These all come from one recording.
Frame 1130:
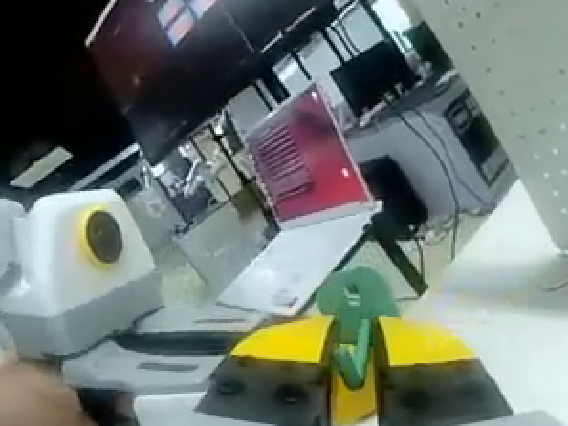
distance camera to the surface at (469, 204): 97 inches
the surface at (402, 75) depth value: 114 inches
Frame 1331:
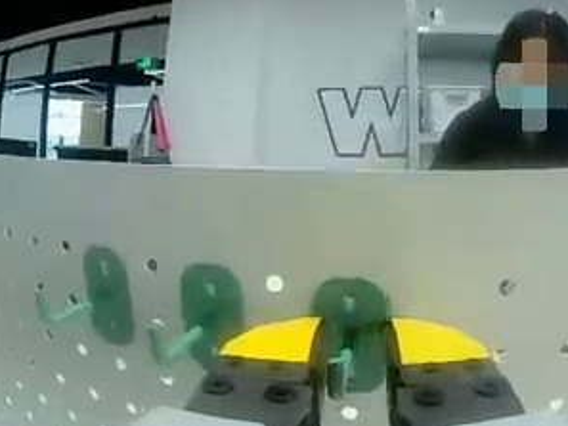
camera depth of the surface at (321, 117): 103 inches
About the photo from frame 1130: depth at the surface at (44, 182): 221 inches
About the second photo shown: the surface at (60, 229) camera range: 7 inches
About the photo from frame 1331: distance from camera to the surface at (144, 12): 138 inches
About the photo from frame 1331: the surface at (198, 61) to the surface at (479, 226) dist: 111 inches
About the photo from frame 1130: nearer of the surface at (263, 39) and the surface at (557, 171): the surface at (557, 171)
